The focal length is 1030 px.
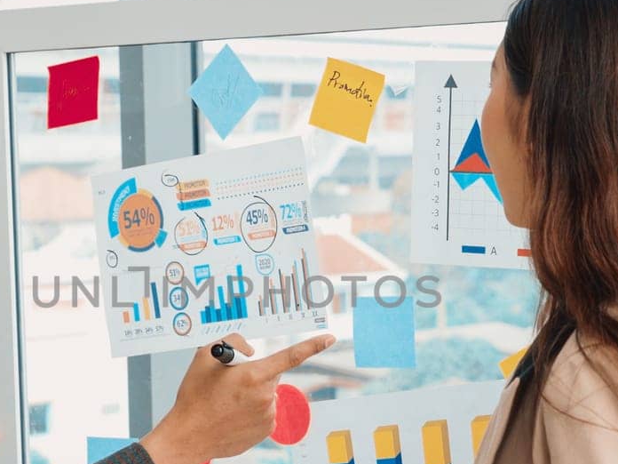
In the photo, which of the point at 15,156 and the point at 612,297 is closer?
the point at 612,297

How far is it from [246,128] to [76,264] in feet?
1.07

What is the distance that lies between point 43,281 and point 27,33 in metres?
0.36

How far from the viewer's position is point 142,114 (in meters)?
1.48

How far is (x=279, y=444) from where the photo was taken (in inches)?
56.8

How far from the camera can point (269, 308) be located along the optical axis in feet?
4.72

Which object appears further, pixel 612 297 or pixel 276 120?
pixel 276 120

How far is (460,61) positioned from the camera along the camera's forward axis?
54.4 inches

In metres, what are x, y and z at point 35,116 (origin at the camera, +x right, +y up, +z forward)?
(-0.41, 0.17, 1.53)

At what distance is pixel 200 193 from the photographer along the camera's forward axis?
1451 mm

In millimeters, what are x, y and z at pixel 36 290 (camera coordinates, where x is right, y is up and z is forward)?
(-410, -87, 1524)

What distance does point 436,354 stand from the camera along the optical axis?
1400 millimetres

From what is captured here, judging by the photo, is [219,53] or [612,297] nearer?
[612,297]

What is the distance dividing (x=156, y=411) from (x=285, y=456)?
0.21 meters

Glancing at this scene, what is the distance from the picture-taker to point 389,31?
139cm

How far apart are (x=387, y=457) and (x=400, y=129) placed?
45 centimetres

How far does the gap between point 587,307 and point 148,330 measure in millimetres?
742

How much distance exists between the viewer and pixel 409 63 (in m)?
1.40

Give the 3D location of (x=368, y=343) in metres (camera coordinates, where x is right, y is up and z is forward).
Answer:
(0.08, -0.15, 1.42)

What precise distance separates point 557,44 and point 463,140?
459mm

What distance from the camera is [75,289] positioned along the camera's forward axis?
4.95ft
